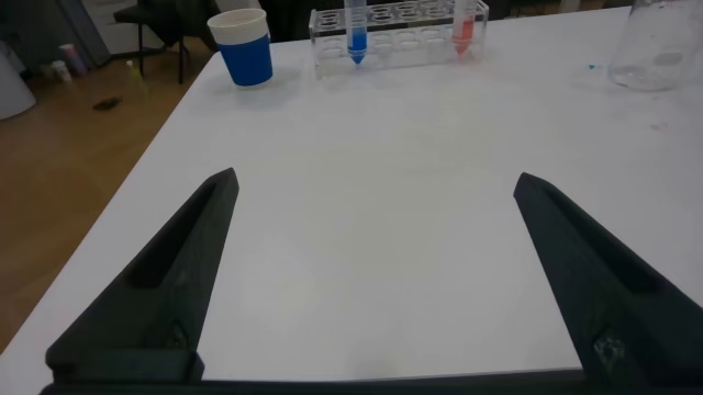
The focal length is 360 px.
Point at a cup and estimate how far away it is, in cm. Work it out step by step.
Position in the image: (237, 26)
Edge pixels: (221, 51), (268, 44)
Size in the image = √((268 − 221)² + (51 − 44)²) = 48 px
Physical size ≈ 6.3 cm
Distance from the camera = focal length × physical size / size in the image = 360 × 6.3 / 48 = 47.2 cm
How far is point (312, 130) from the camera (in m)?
0.414
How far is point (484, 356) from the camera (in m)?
0.213
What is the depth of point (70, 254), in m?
1.287
